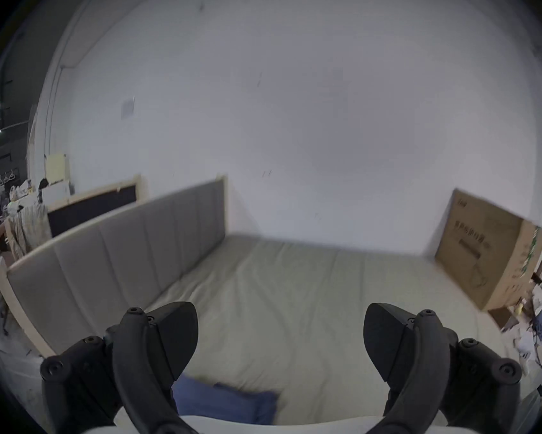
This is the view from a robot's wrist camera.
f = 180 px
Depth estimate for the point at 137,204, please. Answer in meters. Maybe 0.507 meters.
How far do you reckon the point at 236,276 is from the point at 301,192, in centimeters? Somewhere around 59.4 centimeters.
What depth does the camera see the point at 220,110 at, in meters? The point at 220,110 sits about 0.989 meters away.
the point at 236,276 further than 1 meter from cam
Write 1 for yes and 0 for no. 0
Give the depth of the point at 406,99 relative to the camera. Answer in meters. Looks like 0.708 meters.
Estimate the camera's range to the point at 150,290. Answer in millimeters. It's about 538 millimeters away.
